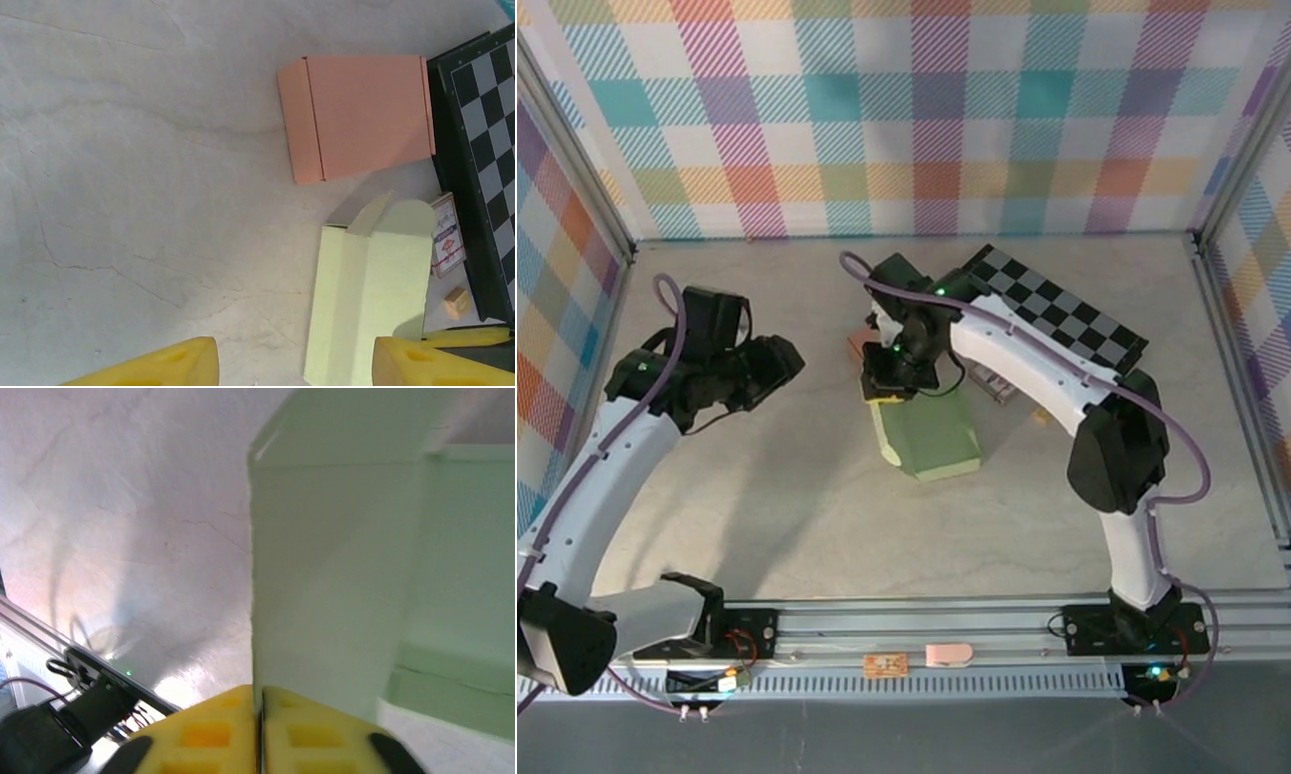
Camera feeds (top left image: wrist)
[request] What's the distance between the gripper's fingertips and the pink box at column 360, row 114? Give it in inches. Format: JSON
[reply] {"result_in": 10.9}
